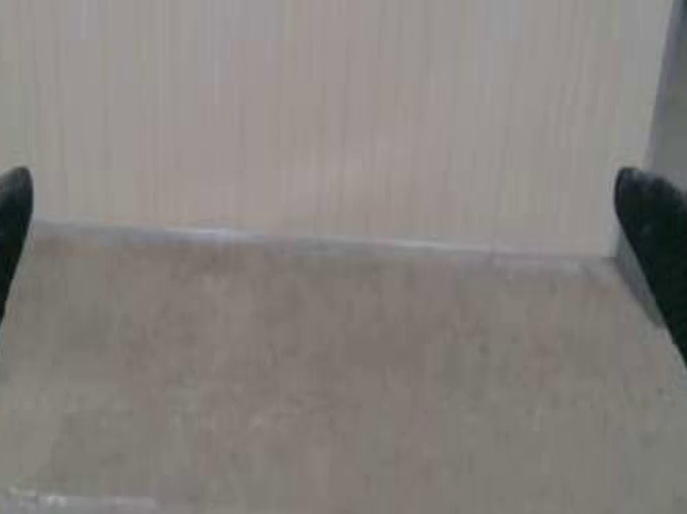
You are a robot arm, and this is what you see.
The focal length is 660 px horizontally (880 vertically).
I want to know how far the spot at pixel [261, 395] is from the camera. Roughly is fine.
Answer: around 29 inches
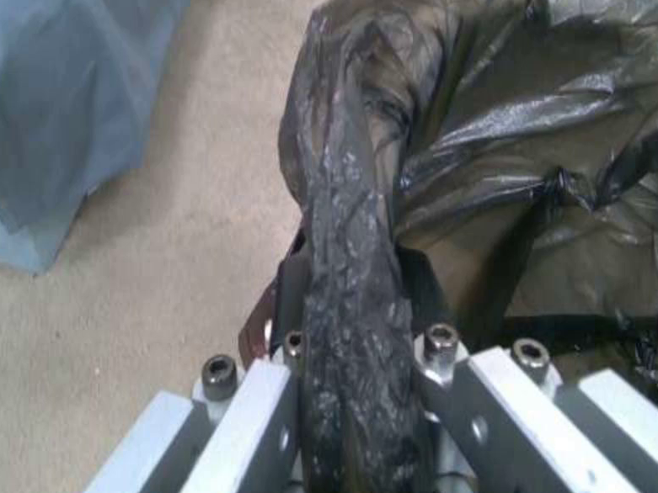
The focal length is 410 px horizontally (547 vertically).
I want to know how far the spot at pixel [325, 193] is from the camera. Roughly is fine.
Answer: around 4 inches
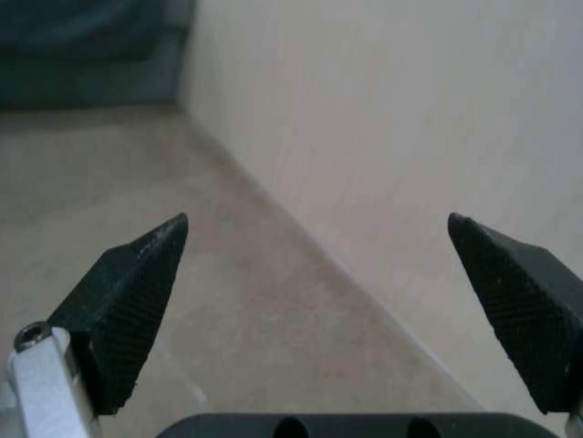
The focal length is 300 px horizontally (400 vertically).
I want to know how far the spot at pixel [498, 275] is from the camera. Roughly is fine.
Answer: around 4 inches
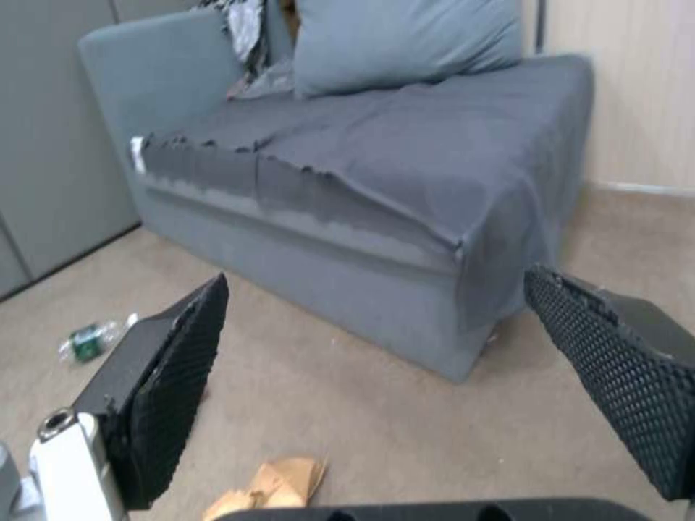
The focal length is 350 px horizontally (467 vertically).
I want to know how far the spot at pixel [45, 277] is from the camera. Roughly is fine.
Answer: around 47 inches
